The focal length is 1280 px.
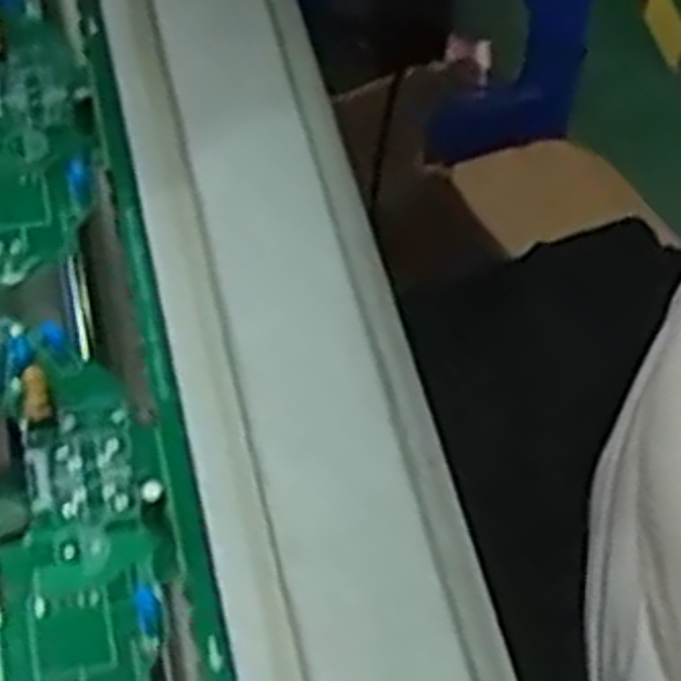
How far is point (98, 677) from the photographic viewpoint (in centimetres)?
22.6

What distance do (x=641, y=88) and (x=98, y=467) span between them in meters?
1.261

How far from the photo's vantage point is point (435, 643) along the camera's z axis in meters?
0.223

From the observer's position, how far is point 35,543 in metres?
0.240

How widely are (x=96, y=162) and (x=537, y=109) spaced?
2.965ft

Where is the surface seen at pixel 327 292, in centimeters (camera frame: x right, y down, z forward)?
(-0.3, -1.0, 27.1)

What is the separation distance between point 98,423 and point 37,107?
0.089 meters

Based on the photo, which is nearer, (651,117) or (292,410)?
(292,410)

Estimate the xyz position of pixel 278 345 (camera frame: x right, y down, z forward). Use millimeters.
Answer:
(-13, 1, 263)

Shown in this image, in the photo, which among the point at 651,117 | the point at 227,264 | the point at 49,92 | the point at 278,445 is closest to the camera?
the point at 278,445

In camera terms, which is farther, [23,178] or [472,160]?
[472,160]

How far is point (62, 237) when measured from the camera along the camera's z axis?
0.282 meters

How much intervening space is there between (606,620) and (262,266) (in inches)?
6.81

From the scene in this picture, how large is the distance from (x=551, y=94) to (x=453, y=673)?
99.7 cm

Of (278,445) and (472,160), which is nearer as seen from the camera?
(278,445)

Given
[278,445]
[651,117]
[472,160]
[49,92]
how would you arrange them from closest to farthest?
[278,445]
[49,92]
[472,160]
[651,117]

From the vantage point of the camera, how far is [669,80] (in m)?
1.423

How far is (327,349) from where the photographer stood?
26.3 centimetres

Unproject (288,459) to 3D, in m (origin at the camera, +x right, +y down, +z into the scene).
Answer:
(-0.010, 0.023, 0.245)

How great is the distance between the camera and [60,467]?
0.249m

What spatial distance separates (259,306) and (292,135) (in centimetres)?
4.6

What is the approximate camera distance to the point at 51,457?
9.85 inches

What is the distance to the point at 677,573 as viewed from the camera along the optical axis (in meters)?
0.320
